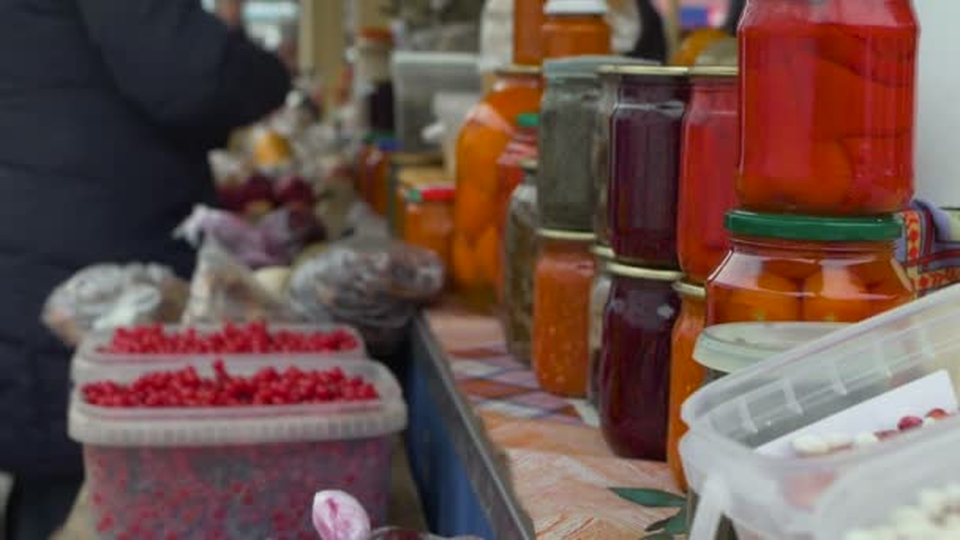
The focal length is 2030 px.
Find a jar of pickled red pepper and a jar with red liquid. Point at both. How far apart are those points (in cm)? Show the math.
Jar of pickled red pepper: at (483, 180), depth ≈ 184.6 cm
Jar with red liquid: at (708, 171), depth ≈ 129.0 cm
Offset in the image plane ≈ 14.2 cm
Depth offset = 184.6 − 129.0 = 55.6 cm
Total distance = √(offset in the image plane² + depth offset²) = √(14.2² + 55.6²) = 57.4 cm
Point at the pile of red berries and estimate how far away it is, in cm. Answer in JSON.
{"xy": [229, 389], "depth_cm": 163.2}
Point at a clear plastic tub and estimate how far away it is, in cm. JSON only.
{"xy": [109, 362], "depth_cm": 176.4}
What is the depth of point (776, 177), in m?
1.164
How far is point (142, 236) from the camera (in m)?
2.240
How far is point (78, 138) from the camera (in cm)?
218.9
